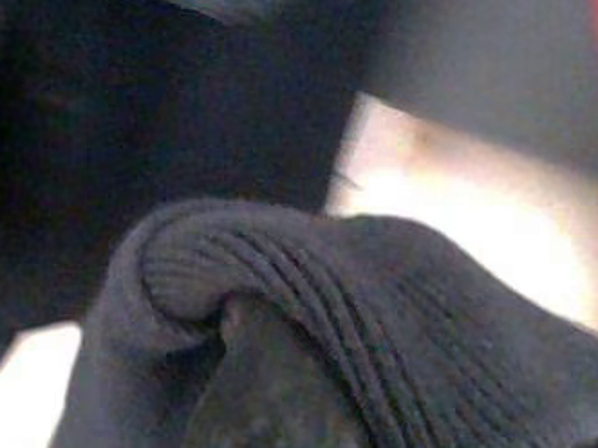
point x=342, y=382 distance from point x=295, y=286 (cm): 1
point x=429, y=327 depth (cm): 6
3D dist point x=355, y=293 to point x=196, y=235 (cm): 2
point x=398, y=279 distance from viewpoint (cm): 7
